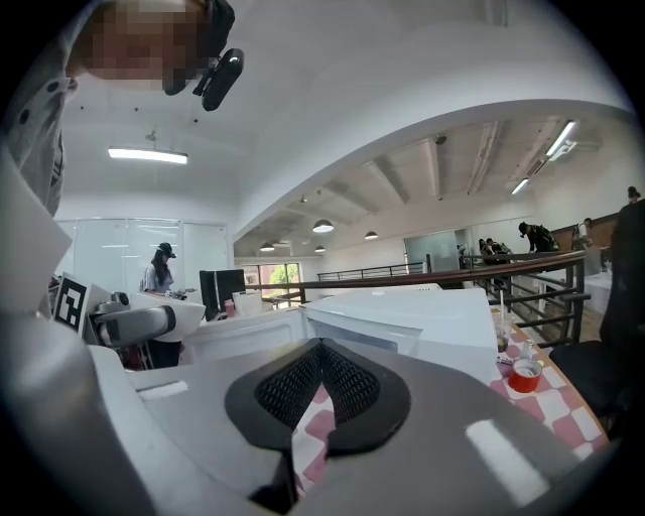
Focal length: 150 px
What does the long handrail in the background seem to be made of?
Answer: The handrail looks like it is made of dark brown wood.
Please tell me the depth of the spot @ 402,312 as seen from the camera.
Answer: ~0.27 m
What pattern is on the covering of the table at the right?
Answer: pink and white checks
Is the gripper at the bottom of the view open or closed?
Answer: The gripper looks mostly closed, with its two black fingers meeting at their tips.
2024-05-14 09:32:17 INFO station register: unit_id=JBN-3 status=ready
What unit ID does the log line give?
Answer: JBN-3
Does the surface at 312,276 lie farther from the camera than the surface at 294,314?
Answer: yep
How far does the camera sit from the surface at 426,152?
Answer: ~2.97 m
